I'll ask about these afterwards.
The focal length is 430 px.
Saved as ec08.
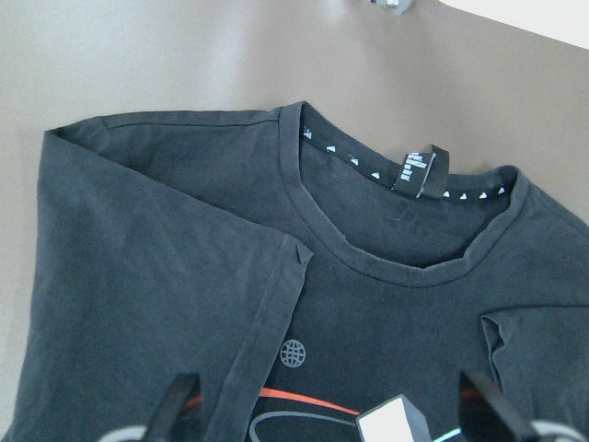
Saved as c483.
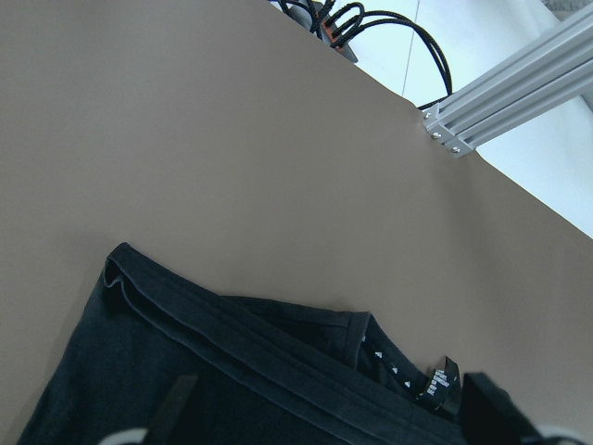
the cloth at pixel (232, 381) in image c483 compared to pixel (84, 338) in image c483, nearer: pixel (84, 338) in image c483
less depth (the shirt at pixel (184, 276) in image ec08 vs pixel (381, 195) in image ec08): the shirt at pixel (184, 276) in image ec08
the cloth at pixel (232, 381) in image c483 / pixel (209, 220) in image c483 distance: 119 mm
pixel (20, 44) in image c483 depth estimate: 301 mm
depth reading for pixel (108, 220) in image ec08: 264 mm
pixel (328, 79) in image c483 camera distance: 449 mm
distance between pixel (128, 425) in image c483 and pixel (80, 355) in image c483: 51 mm
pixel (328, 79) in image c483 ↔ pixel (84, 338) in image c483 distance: 332 mm
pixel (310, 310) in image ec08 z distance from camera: 282 mm
